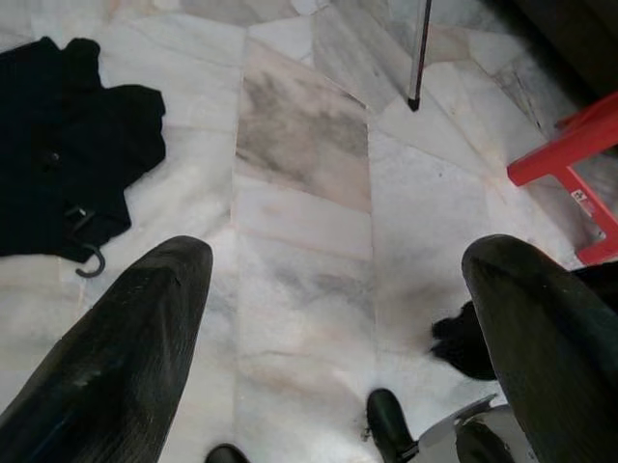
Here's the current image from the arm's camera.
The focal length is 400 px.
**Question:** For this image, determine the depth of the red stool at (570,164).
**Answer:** ~89.2 cm

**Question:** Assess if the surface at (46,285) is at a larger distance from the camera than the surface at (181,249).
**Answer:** yep

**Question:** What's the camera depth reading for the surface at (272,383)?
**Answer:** ~67.4 cm

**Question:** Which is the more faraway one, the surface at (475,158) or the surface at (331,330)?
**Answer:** the surface at (475,158)

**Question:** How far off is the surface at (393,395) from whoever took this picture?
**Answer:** ~70.0 cm

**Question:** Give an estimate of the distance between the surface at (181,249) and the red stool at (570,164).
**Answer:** ~103.0 cm

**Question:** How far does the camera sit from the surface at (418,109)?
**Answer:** ~97.4 cm

